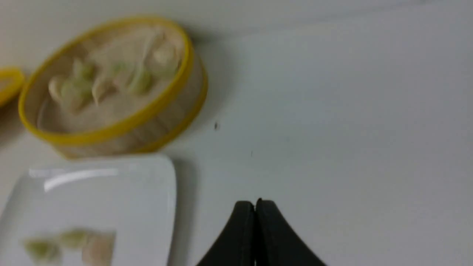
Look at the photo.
**Question:** quick one: x, y, z of the pale green dumpling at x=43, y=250 from the camera in mm? axes x right, y down, z forward.
**Answer:** (-228, 128, 384)

